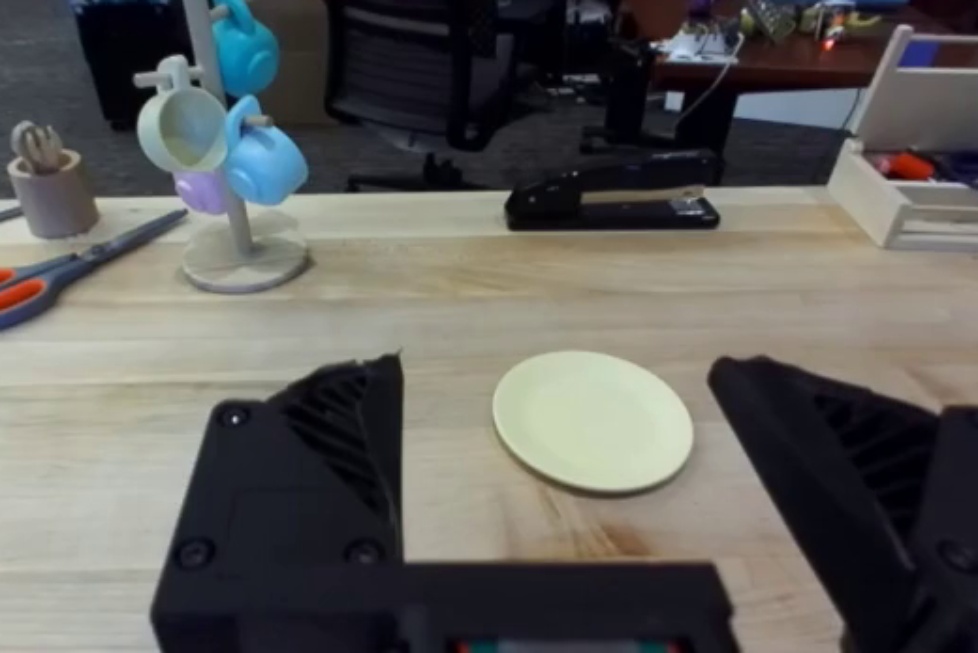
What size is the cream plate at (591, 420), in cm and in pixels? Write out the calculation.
Actual size ≈ 11.5 cm
Edges: (495, 390), (689, 454)
Apparent size = √((689 - 495)² + (454 - 390)²) = 204 px
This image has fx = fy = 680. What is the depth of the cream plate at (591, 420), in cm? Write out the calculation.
Distance from the camera = focal length × actual size / apparent size = 680 × 11.5 / 204 = 38.3 cm
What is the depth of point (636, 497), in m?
0.366
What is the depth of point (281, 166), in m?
0.470
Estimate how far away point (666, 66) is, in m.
1.360
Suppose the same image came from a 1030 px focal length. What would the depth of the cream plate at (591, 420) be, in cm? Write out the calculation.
Distance from the camera = focal length × actual size / apparent size = 1030 × 11.5 / 204 = 58.1 cm
